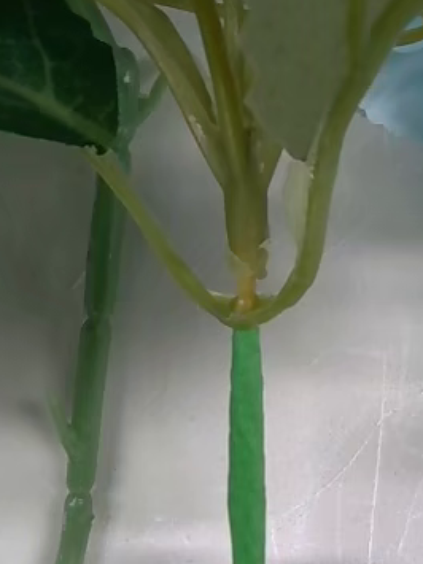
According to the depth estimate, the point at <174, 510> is 0.122 m from the camera.
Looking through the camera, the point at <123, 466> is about 0.121 m away.
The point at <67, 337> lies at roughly 0.117 m from the camera.
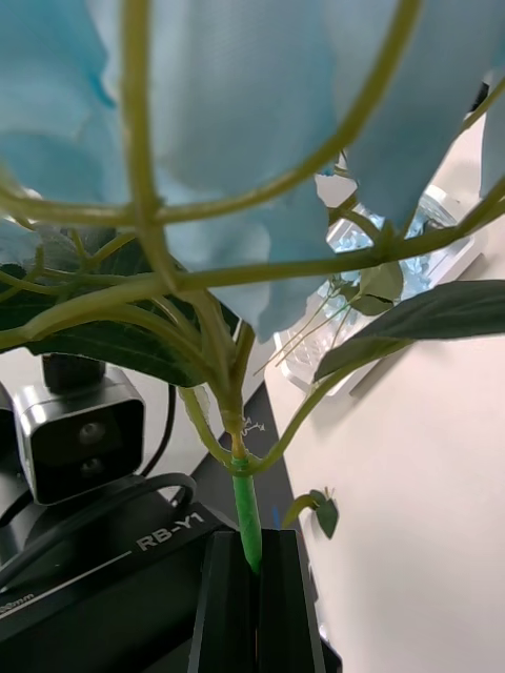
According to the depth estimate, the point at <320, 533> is 0.624 m from the camera.
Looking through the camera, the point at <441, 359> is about 0.581 m away.
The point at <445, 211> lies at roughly 0.577 m from the camera.
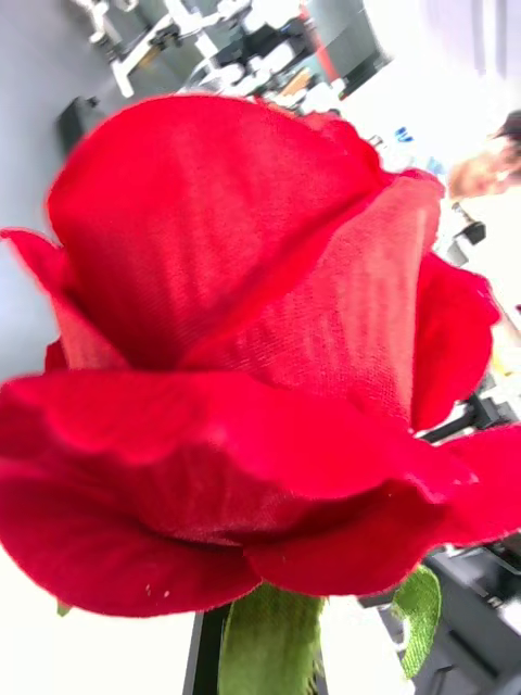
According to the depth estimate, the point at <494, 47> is 4.045 m from the camera.
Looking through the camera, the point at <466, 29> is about 4.295 m away.
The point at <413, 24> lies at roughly 5.014 m from the camera.
